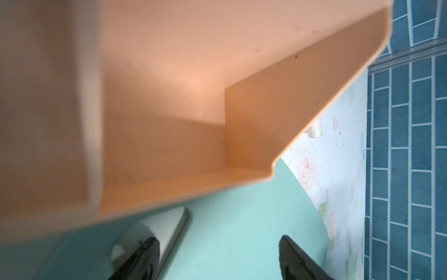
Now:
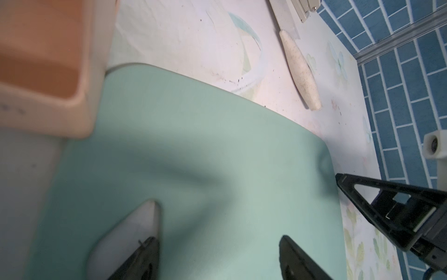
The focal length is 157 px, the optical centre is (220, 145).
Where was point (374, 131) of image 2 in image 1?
[368, 148]
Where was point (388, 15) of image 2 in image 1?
[413, 25]
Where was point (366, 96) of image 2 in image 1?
[369, 110]
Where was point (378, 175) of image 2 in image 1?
[363, 194]
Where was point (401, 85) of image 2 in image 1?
[407, 104]
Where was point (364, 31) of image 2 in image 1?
hidden
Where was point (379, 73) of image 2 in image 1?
[388, 88]
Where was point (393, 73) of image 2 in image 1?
[402, 90]
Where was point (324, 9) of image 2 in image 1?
hidden
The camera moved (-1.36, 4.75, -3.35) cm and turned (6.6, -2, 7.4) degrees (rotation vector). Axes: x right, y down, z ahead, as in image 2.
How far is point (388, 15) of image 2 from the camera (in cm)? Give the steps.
In image 1: (413, 25)
Lens distortion: small, but non-square pixels can throw off triangulation
Depth ≈ 43.6 cm
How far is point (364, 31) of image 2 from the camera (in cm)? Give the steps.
In image 1: hidden, so can't triangulate
Depth ≈ 47.0 cm
